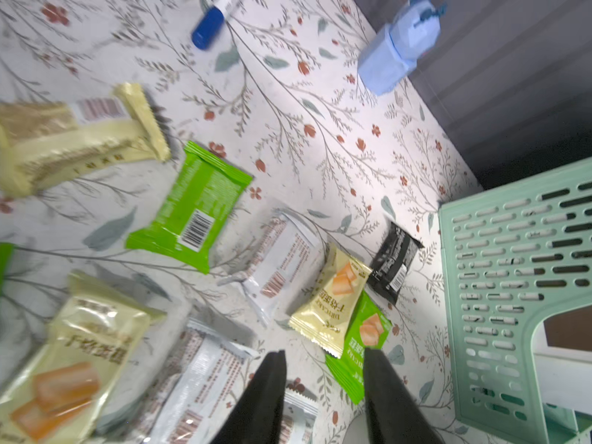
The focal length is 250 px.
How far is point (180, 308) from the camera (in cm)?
17.6
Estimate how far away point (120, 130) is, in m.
0.160
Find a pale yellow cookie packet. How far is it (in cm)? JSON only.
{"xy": [320, 319], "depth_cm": 21.2}
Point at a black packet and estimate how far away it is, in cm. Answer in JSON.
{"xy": [394, 256], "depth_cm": 27.5}
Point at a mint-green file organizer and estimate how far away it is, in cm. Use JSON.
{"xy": [562, 241], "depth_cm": 25.2}
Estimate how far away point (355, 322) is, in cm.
23.6
